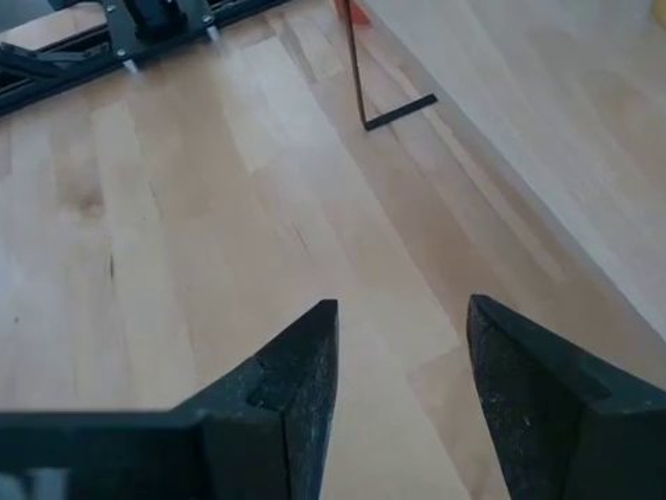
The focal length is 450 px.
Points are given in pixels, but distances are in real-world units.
What is the Euclidean distance between the point at x=3, y=114 and the point at x=454, y=289?

about 56 centimetres

Would you say the point at x=304, y=149 or the point at x=634, y=352 is farther from the camera?

the point at x=304, y=149

From where the camera sits, does the point at x=454, y=289 lie nearer than the point at x=3, y=114? (Y/N)

Y

How far back from the lens is the point at x=74, y=107?

about 54 centimetres

What's the z-distance of the point at x=181, y=321 from the camera?

about 37 centimetres

how far between the point at x=304, y=149 and the point at x=74, y=107

about 30 centimetres

